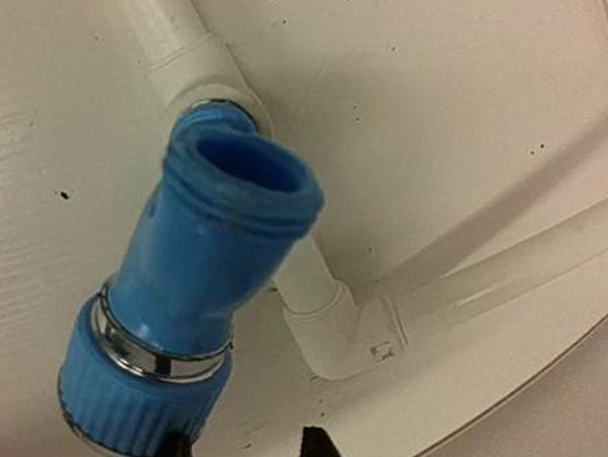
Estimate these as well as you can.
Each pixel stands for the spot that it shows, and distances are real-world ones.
Prompt: Distance between the spot at (307, 283) and the spot at (83, 152) please
Use a full sentence.
Response: In the real scene, the spot at (307, 283) and the spot at (83, 152) are separated by 12.2 centimetres, point to point.

Prompt: What is the distance between the camera and the spot at (412, 369)? Use a full sentence.
Response: Seen from the camera, the spot at (412, 369) lies at a depth of 29.4 centimetres.

Prompt: Depth ordering question: the spot at (307, 283) in front of the spot at (415, 425) relative to the camera?
Response: yes

Prompt: How far into the scene is the spot at (361, 287), counting from the camera? Use a full sentence.
Response: The scene depth at the spot at (361, 287) is 25.7 centimetres.

Prompt: Which is nearer in depth, the spot at (373, 283) or the spot at (83, 152)? Use a full sentence.
Response: The spot at (373, 283) and the spot at (83, 152) differ in depth, and the closer of them is the spot at (83, 152).

Prompt: What's the camera depth reading for the spot at (593, 275)? Use a full sentence.
Response: The spot at (593, 275) sits 40.9 centimetres from the camera.

